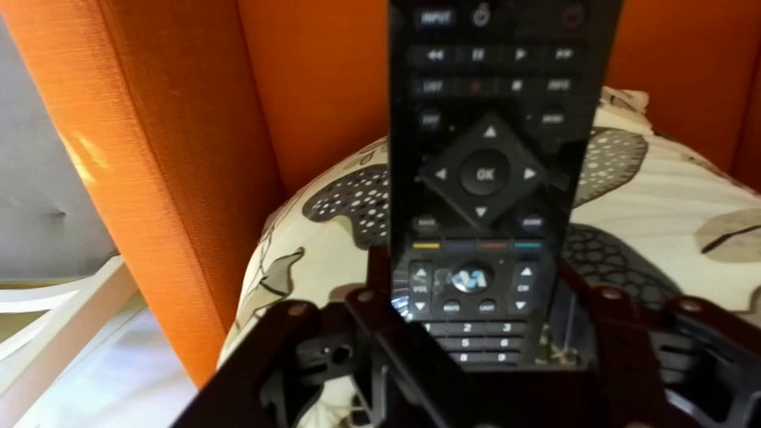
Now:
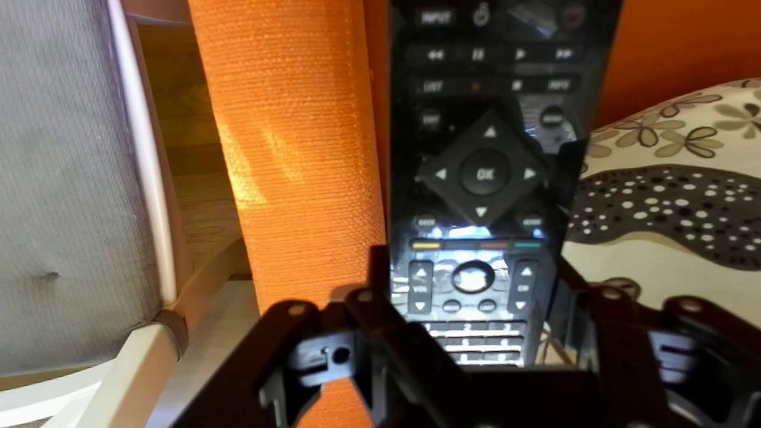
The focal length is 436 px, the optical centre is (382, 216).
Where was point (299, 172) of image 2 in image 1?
[110, 160]
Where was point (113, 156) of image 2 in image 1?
hidden
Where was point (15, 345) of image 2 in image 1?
[43, 258]
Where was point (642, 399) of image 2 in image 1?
on the gripper
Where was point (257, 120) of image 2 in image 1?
[76, 128]
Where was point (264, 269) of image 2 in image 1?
[109, 220]
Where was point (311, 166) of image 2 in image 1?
[116, 157]
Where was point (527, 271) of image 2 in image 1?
moved
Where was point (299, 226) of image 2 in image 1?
[121, 194]
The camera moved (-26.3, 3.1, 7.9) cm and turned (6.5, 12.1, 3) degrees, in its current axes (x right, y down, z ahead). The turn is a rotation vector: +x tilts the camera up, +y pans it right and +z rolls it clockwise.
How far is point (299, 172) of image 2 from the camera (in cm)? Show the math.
Same point in image 1: (110, 160)
Lens distortion: small
Without the rotation = (110, 160) rotated by (-6.5, -12.1, -3) degrees = (-39, 224)
Parallax in x = -39 - 299 = -338 px
Pixels from centre = -39 - 382 = -421 px
Depth = (focal length * move right - pixels from centre * move ahead) / parallax = (436 * (-26.3) - (-421) * 7.9) / (-338) = (-11466.8 - (-3325.9)) / (-338) = -8140.9 / (-338) = 24.1 cm
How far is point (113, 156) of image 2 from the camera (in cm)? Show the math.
Same point in image 1: hidden, so can't triangulate
Estimated depth: about 41.5 cm
